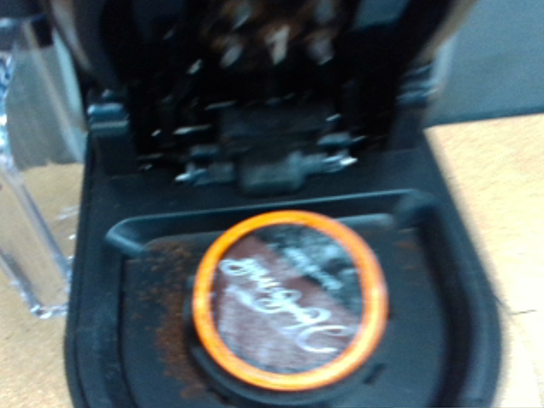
**Question:** What's the depth to the surface at (465, 171)? Say it as you would aloud.
**Answer:** twenty-one inches

**Question:** Find the distance between the surface at (482, 97) and the camera. Say it as you would aloud.
**Answer:** twenty-four inches

**Question:** the camera and the surface at (420, 116) more than 11 inches apart?
**Answer:** no

**Question:** Depth to the surface at (162, 310), please. Say it as you would aloud.
**Answer:** six inches

**Question:** Say the depth of the surface at (467, 262). Say it as you would aloud.
**Answer:** six inches

**Question:** Give an estimate of the distance between the surface at (465, 171) and the surface at (355, 204). Say it as you would aloud.
**Answer:** sixteen inches

